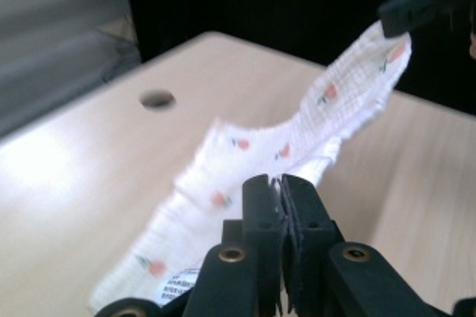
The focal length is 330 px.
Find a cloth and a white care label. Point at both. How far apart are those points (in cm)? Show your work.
Cloth: at (146, 273), depth ≈ 28.6 cm
White care label: at (164, 290), depth ≈ 27.5 cm
Gap across the image ≈ 2.1 cm
Depth gap = 28.6 - 27.5 = 1.1 cm
Total distance = √(gap across the image² + depth gap²) = √(2.1² + 1.1²) = 2.4 cm
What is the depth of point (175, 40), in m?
1.416
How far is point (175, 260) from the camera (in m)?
0.296
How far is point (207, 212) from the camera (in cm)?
32.4
